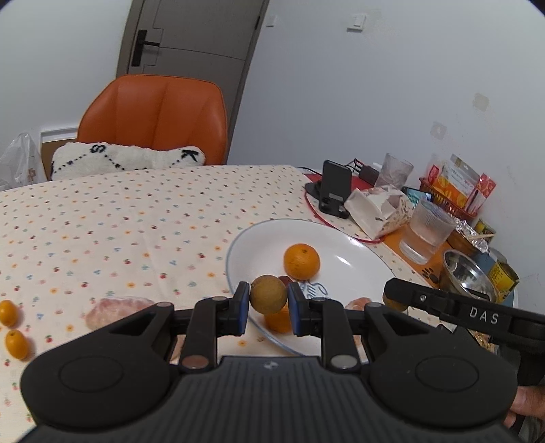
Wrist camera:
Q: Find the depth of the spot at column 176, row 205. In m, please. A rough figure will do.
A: 0.37 m
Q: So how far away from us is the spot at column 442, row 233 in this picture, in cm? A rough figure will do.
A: 38 cm
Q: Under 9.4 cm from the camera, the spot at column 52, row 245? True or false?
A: false
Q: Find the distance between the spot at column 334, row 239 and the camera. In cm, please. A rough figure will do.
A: 34 cm
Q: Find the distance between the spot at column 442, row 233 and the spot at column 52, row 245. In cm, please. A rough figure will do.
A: 60 cm
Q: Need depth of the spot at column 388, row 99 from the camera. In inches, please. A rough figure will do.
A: 33 in
